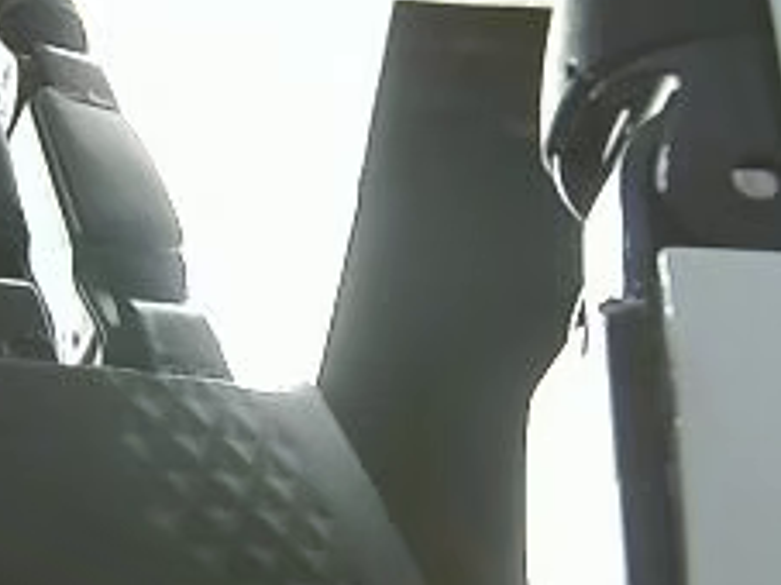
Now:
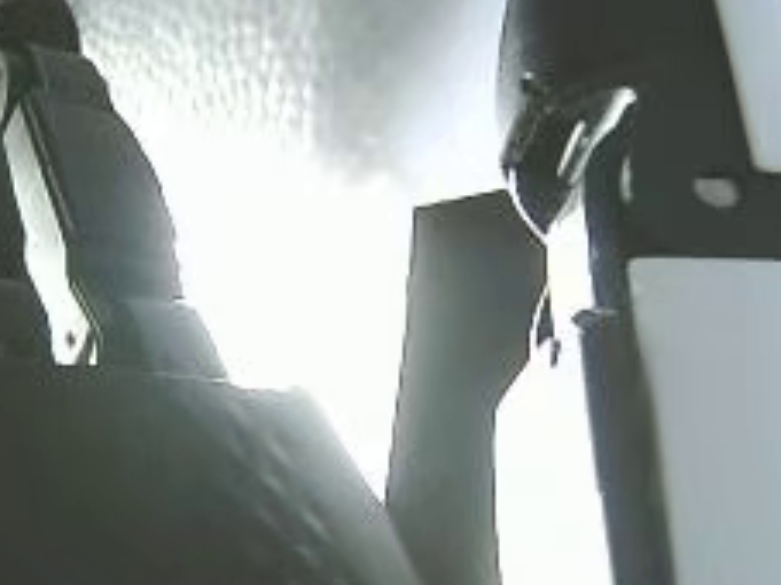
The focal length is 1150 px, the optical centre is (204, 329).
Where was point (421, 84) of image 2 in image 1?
out of view
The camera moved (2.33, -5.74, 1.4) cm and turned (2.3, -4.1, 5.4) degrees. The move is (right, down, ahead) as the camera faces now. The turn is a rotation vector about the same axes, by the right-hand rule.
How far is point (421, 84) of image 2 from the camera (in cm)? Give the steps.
In image 1: out of view, so can't triangulate
Depth ≈ 16.1 cm
